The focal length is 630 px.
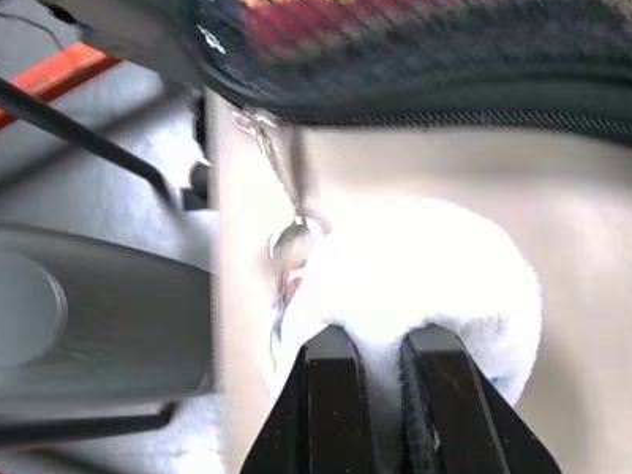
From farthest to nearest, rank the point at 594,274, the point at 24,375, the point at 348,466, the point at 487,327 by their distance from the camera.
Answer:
the point at 24,375 > the point at 594,274 > the point at 487,327 > the point at 348,466

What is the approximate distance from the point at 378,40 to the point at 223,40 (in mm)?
37

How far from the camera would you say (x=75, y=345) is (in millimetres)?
287

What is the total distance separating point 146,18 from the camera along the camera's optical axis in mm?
210

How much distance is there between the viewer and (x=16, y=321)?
261 millimetres

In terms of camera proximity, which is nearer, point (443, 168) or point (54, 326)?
point (443, 168)

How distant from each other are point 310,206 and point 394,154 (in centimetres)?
2.5

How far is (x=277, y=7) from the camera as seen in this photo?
0.15 metres

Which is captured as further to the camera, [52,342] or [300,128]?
[52,342]

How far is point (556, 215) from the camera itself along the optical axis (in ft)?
0.50

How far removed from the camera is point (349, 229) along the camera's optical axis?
10.4 centimetres

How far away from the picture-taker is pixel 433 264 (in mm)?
95

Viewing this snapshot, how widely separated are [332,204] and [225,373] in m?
0.05

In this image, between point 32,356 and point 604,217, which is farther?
point 32,356

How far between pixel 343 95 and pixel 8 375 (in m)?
0.20

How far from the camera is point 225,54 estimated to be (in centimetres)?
15.0

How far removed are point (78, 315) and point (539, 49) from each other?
0.23 metres

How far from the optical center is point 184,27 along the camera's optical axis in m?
0.15

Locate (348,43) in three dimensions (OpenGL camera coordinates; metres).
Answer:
(0.007, 0.044, -0.146)

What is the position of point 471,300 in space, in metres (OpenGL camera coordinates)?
(0.024, -0.010, -0.094)

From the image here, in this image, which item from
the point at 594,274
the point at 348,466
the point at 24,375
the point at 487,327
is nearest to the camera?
the point at 348,466

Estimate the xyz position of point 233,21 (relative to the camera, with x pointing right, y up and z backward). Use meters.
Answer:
(-0.020, 0.051, -0.152)
